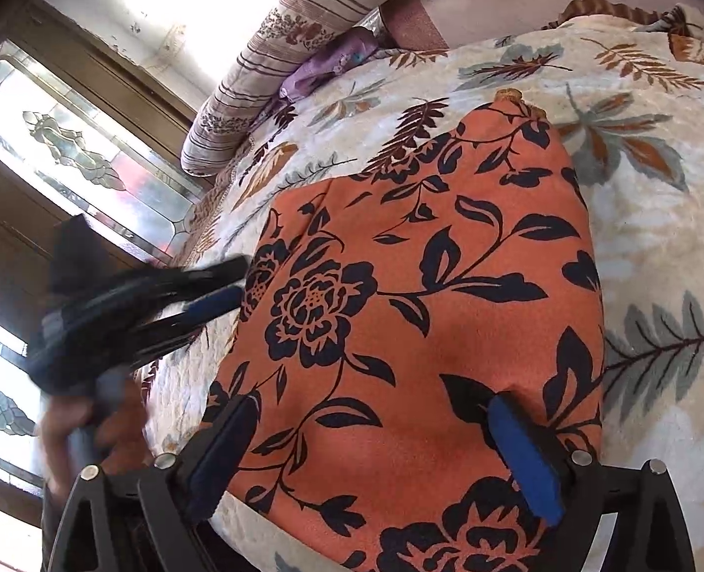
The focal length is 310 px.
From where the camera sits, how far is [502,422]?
83 millimetres

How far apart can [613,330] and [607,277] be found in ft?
0.106

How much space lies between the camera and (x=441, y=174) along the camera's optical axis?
17.5 centimetres

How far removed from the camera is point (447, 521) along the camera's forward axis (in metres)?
0.080

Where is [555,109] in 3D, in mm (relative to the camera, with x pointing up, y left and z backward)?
(168, -183, -201)

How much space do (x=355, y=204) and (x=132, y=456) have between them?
22.6 centimetres

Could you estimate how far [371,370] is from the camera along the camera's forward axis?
0.133 metres

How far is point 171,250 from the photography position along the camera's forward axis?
95.3cm

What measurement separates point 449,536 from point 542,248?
0.122 meters

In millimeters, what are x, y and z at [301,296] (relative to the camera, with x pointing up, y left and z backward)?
(-7, 32, -189)

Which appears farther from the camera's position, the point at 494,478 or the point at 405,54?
the point at 405,54

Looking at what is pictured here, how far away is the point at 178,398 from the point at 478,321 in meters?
0.357

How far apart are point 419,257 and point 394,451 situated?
0.092 metres

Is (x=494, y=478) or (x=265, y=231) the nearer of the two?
(x=494, y=478)

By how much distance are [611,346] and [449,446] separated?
0.322 ft

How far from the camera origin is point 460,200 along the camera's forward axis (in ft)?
0.511

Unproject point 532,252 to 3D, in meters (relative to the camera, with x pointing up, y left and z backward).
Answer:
(0.016, -0.077, -0.115)

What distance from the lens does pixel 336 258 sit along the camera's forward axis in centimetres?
18.9

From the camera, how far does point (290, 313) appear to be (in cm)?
18.8

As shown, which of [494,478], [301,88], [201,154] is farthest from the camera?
[201,154]

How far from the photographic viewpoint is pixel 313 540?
10.0 cm

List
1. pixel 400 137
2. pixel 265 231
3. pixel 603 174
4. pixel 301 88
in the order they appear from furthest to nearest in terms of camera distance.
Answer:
pixel 301 88
pixel 400 137
pixel 265 231
pixel 603 174
